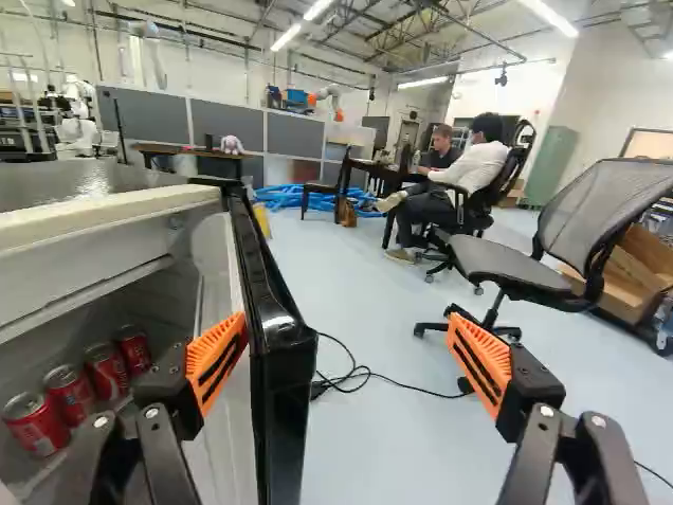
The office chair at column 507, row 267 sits 1.02 meters from the camera.
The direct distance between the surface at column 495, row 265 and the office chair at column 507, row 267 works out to 0.05 meters.
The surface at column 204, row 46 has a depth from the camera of 5.99 meters.
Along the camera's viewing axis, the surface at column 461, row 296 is 1.87 meters out.
